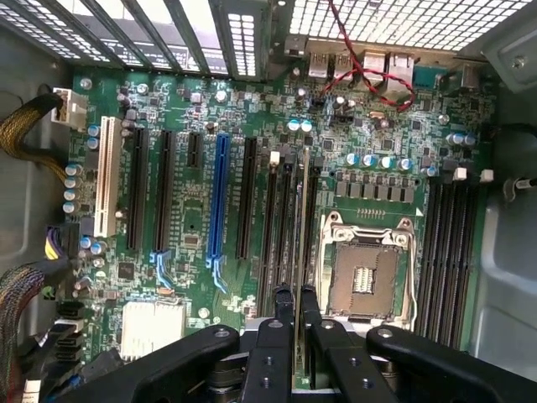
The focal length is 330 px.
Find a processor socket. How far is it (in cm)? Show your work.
Position in the image: (367, 272)
Edges: (317, 265), (413, 273)
Span in the image = sqrt((413 - 317)^2 + (273 - 265)^2) = 96 px
True span: about 7.6 cm
Distance = focal length * true span / span in the image = 330 * 7.6 / 96 = 26.1 cm
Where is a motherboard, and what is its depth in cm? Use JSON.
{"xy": [193, 278], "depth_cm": 25.4}
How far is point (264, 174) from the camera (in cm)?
25.1
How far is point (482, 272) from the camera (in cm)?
25.7
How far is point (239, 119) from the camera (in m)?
0.249
